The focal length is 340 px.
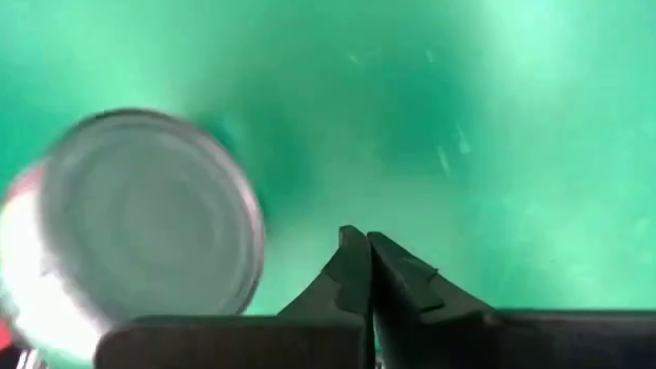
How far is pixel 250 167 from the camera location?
0.521ft

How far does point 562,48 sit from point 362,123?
7.1cm

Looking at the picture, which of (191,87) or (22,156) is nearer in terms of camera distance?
(191,87)

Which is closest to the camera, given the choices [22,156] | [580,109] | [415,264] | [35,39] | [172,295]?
[415,264]

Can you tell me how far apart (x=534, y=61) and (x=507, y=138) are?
0.026m

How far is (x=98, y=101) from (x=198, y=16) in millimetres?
74

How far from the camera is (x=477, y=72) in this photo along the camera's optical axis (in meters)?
0.118

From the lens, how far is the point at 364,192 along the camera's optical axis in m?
0.146

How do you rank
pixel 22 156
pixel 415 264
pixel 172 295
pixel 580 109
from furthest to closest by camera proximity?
pixel 22 156 → pixel 172 295 → pixel 580 109 → pixel 415 264

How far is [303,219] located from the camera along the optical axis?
159mm

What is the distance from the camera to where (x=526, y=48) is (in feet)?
0.365

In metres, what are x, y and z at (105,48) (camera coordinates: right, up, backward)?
(-0.104, 0.063, -0.160)

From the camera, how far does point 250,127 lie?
0.151m

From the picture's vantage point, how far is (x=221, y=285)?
14.0 cm

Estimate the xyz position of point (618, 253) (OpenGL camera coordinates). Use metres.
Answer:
(0.107, -0.025, -0.123)

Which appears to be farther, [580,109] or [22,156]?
[22,156]

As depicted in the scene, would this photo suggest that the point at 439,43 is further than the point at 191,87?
No

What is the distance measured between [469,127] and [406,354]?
0.089 m

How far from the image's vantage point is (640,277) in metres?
0.123

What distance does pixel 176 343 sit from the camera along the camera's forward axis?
3.6 centimetres

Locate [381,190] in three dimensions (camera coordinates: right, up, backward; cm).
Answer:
(2.2, -0.3, -14.3)

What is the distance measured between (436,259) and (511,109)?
6.7cm

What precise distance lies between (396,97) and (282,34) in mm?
51
